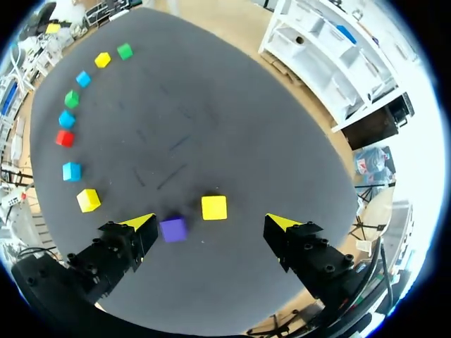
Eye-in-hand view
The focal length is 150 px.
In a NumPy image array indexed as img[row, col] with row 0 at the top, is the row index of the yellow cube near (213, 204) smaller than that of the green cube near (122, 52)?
no
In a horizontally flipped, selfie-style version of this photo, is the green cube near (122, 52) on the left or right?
right
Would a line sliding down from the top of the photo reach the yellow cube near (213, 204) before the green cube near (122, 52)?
no
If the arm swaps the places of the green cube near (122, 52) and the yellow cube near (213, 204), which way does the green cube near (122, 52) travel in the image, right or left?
right
